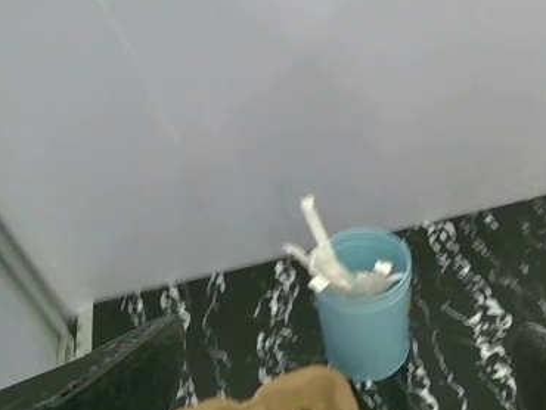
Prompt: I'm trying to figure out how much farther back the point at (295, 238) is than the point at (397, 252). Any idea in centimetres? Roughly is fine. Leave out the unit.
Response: 20

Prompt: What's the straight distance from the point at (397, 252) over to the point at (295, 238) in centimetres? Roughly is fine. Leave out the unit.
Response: 23

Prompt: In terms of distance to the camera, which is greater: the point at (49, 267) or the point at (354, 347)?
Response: point at (49, 267)

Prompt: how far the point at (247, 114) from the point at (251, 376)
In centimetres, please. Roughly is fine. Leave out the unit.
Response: 32

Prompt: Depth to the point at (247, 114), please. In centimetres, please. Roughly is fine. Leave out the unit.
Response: 68

